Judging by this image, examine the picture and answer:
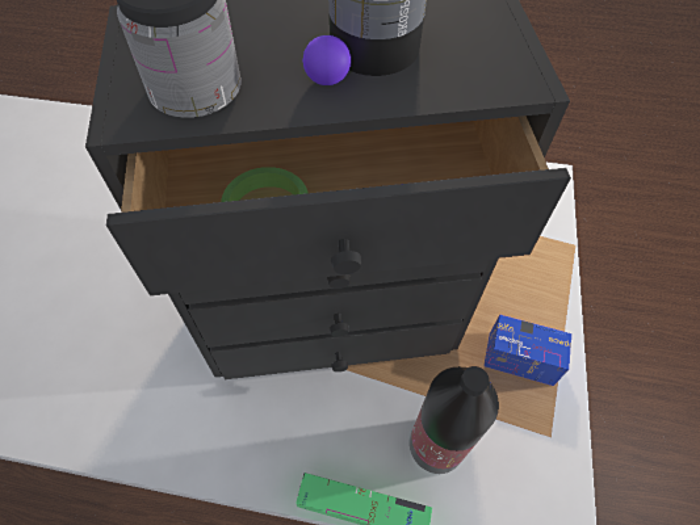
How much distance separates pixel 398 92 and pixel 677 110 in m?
2.354

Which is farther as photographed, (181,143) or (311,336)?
(311,336)

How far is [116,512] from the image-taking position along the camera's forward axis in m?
1.532

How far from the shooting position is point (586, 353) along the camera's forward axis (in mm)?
1796

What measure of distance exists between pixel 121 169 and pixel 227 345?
1.278ft

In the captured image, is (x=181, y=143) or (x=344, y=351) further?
(x=344, y=351)

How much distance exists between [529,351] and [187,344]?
1.922 feet

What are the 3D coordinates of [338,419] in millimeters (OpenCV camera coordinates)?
(-20, 258, 920)

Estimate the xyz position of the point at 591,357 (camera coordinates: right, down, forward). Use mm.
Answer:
(764, 301, 1789)

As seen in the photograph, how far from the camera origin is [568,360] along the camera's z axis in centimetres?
89.6

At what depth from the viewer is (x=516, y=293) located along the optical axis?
104.6 cm

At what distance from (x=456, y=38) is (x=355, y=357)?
1.802ft

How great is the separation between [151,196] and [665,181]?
2.166m

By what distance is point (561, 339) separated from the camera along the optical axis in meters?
0.915

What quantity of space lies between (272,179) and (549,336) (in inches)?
21.99

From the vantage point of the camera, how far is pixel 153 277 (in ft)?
1.689

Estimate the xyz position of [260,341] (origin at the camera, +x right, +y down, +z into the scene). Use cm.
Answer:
(-13.6, 12.1, 84.0)

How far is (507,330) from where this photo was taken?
92.2 cm

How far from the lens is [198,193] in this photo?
609mm

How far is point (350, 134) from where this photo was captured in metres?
0.658
